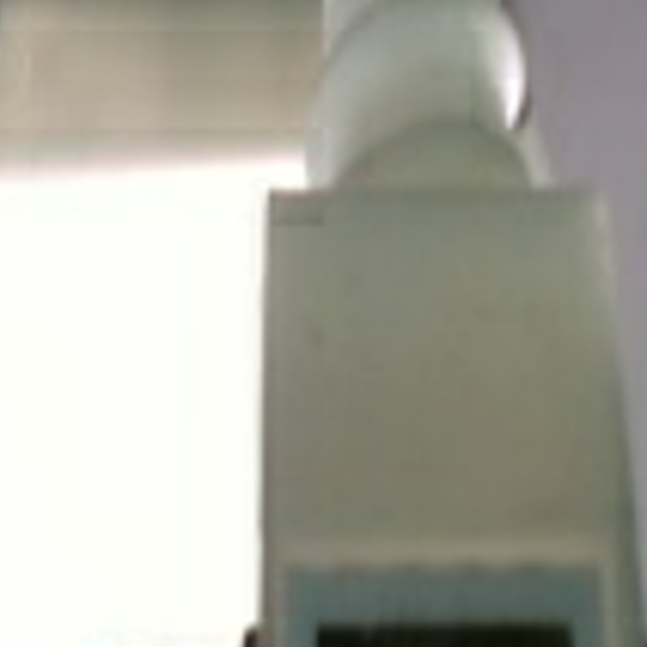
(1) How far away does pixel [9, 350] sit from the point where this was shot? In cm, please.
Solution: 19.0 cm.
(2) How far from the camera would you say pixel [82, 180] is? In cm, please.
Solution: 14.1 cm.
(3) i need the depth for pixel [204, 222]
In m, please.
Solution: 0.182 m.
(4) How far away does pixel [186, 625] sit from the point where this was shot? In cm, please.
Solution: 22.6 cm.
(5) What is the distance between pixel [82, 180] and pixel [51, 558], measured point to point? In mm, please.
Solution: 86 mm.
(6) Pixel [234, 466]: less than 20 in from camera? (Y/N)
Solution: Y.
